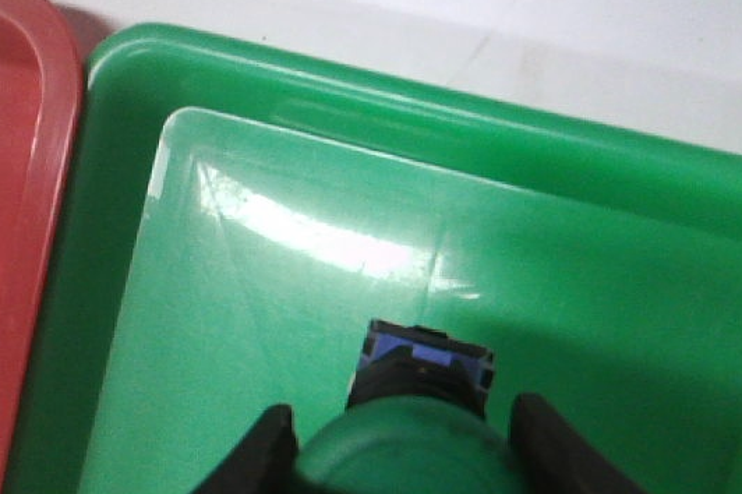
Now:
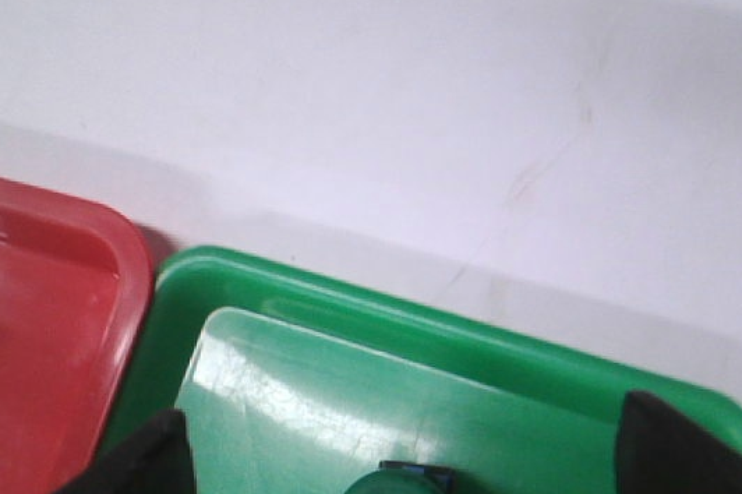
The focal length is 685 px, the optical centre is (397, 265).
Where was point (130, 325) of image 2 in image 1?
[62, 134]
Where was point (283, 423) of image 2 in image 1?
[271, 246]
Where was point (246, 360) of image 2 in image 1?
[218, 173]
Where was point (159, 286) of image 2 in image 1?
[93, 82]
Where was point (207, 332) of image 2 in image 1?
[165, 141]
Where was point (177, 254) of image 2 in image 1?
[111, 38]
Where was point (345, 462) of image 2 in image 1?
[348, 287]
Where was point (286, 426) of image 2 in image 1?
[275, 249]
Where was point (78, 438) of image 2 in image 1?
[21, 275]
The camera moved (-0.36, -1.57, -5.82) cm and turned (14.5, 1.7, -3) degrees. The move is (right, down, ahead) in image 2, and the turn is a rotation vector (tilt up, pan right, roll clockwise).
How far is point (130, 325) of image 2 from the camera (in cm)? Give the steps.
In image 1: (62, 134)
Lens distortion: small
Without the rotation = (62, 134) rotated by (-14.5, -1.7, 3) degrees = (46, 291)
Disparity in x = 46 - 130 = -84 px
Pixels from centre = 46 - 397 = -351 px
Depth = (focal length * move right - pixels from centre * move ahead) / disparity = (685 * (-0.36) - (-351) * (-5.82)) / (-84) = (-246.6 - 2042.82) / (-84) = -2289.42 / (-84) = 27.3 cm
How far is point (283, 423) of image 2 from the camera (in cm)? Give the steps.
In image 1: (271, 246)
Lens distortion: small
Without the rotation = (271, 246) rotated by (-14.5, -1.7, 3) degrees = (243, 415)
Disparity in x = 243 - 283 = -40 px
Pixels from centre = 243 - 397 = -154 px
Depth = (focal length * move right - pixels from centre * move ahead) / disparity = (685 * (-0.36) - (-154) * (-5.82)) / (-40) = (-246.6 - 896.28) / (-40) = -1142.88 / (-40) = 28.6 cm
